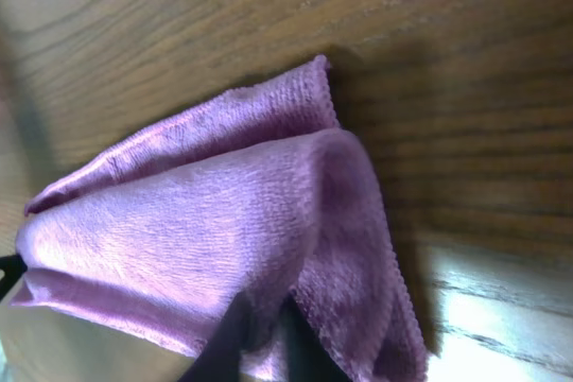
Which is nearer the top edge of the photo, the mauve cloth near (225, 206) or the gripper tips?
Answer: the mauve cloth near (225, 206)
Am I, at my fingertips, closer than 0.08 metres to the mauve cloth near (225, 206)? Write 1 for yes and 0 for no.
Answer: 1
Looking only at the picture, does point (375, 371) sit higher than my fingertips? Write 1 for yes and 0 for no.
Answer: 0
